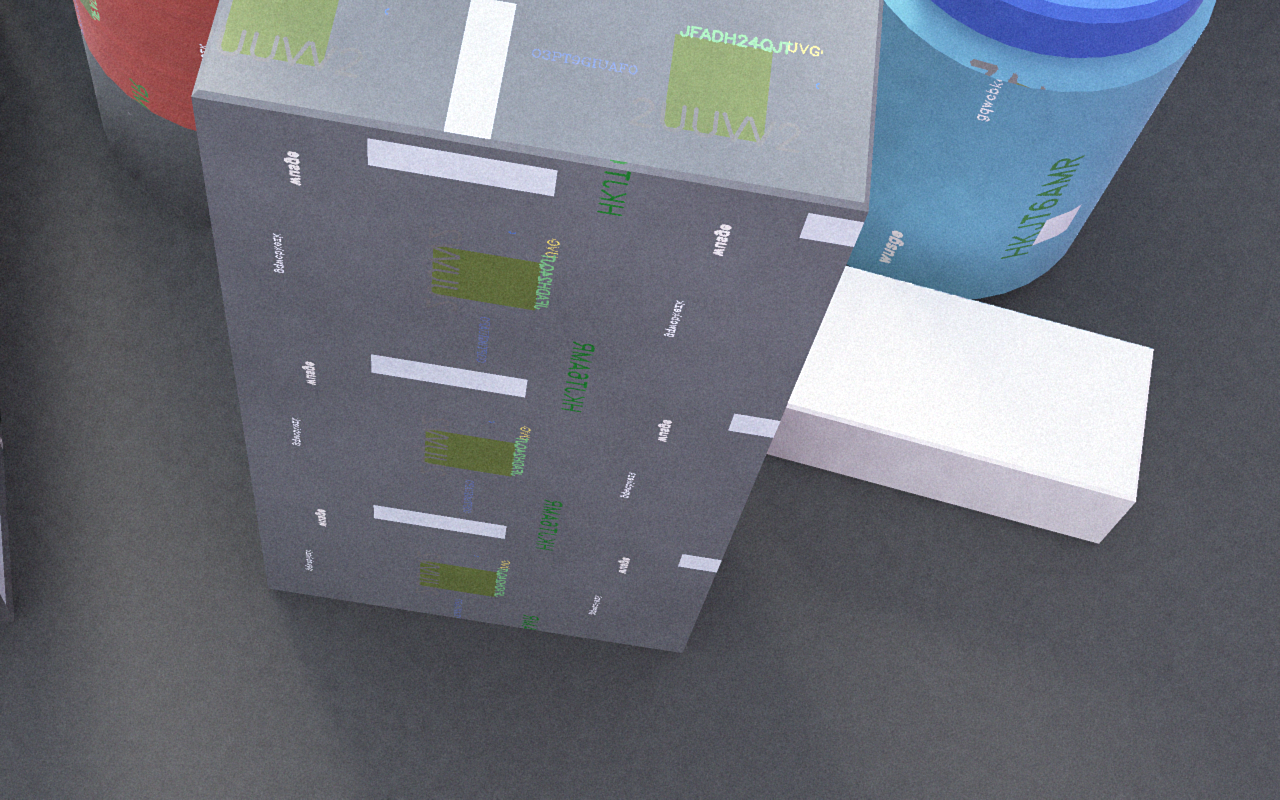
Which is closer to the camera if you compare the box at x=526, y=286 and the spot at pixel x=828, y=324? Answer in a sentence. The box at x=526, y=286 is closer.
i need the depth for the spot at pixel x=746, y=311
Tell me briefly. Depth: 27.4 cm.
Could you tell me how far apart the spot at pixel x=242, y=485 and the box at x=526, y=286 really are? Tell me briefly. roughly 15.8 cm
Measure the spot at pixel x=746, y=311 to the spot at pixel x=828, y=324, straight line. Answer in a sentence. I get 14.7 cm.
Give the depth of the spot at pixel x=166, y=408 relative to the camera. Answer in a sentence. Its depth is about 41.7 cm.
